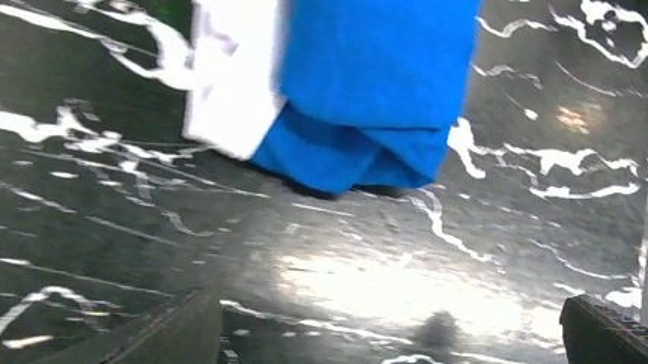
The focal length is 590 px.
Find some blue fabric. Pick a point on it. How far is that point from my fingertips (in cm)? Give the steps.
Where the fingertips would meet: pixel (394, 311), depth: about 14.9 cm
Blue fabric: pixel (375, 71), depth: about 16.6 cm
Ahead = object depth - fingertip depth = 16.6 - 14.9 = 1.7 cm
Right of the fingertips: about -0.6 cm
Down from the fingertips: about -6.6 cm
Straight-line distance = sqrt(ahead^2 + right^2 + down^2) = sqrt(1.7^2 + (-0.6)^2 + (-6.6)^2) = 6.8 cm
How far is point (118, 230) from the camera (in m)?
0.18
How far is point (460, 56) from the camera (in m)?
0.17
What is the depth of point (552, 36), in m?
0.23
